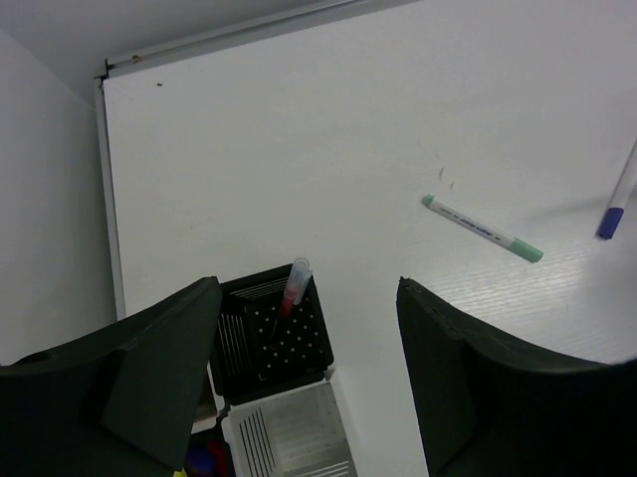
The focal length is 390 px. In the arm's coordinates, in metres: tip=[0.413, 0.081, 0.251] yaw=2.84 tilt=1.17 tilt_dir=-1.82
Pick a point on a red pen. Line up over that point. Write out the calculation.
Red pen: at (294, 288)
Where the gripper would land: (343, 330)
Gap right in the image ≈ -0.029 m
Gap up in the image ≈ 0.022 m
Image right, in the arm's axes = (cos(yaw), sin(yaw)) = (cos(2.84), sin(2.84)) = (-0.955, 0.297)
Image up, in the arm's axes = (-sin(yaw), cos(yaw)) = (-0.297, -0.955)
Move = gap right · image right + gap up · image up = -0.029 · (-0.955, 0.297) + 0.022 · (-0.297, -0.955) = (0.021, -0.030) m
New position = tip + move = (0.413, 0.081) + (0.021, -0.030) = (0.434, 0.051) m
Length of the move = √(0.021² + (-0.030)²) = 0.037 m
Lined up already (within 0.02 m)? 0.037 ≥ 0.02, so no
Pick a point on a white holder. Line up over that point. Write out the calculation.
White holder: at (299, 438)
Where the gripper would land: (343, 330)
Gap right in the image ≈ -0.043 m
Gap up in the image ≈ -0.096 m
Image right, in the arm's axes = (cos(yaw), sin(yaw)) = (cos(2.84), sin(2.84)) = (-0.955, 0.297)
Image up, in the arm's axes = (-sin(yaw), cos(yaw)) = (-0.297, -0.955)
Move = gap right · image right + gap up · image up = -0.043 · (-0.955, 0.297) + (-0.096) · (-0.297, -0.955) = (0.070, 0.079) m
New position = tip + move = (0.413, 0.081) + (0.070, 0.079) = (0.483, 0.160) m
Length of the move = √(0.070² + 0.079²) = 0.106 m
Lined up already (within 0.02 m)? 0.106 ≥ 0.02, so no
